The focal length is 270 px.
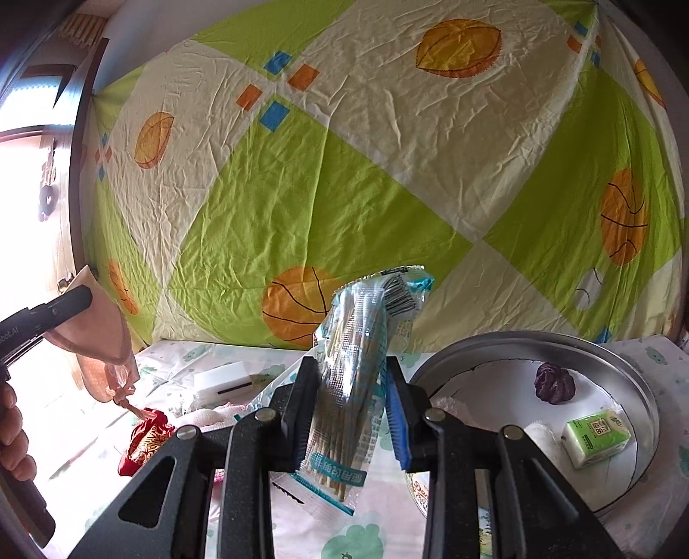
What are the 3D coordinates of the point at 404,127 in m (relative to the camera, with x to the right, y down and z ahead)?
(0.070, -0.209, 0.274)

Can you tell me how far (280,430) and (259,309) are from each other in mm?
354

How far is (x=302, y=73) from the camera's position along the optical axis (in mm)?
271

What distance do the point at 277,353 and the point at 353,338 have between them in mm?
366

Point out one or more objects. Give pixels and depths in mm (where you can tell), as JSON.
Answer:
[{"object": "white box", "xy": [224, 381], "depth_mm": 329}, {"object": "metal basin", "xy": [646, 396]}, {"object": "purple ball", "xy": [554, 383], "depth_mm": 219}, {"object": "red pouch", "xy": [144, 439]}, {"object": "green tissue pack", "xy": [597, 437]}]

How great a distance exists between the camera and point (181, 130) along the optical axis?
1.091 feet

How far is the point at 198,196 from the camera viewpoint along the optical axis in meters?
0.364

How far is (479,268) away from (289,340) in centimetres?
32.1

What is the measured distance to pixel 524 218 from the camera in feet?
0.950

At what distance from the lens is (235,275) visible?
394 millimetres

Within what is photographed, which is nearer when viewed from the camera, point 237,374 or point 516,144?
point 516,144

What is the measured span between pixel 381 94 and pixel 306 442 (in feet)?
1.192

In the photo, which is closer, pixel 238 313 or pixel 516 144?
pixel 516 144

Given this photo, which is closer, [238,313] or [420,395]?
[420,395]

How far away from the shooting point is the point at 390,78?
0.253 metres

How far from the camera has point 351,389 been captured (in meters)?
0.101

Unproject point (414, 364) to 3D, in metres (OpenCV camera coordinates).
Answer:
(0.097, 0.100, 0.366)

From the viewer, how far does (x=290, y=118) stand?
297mm
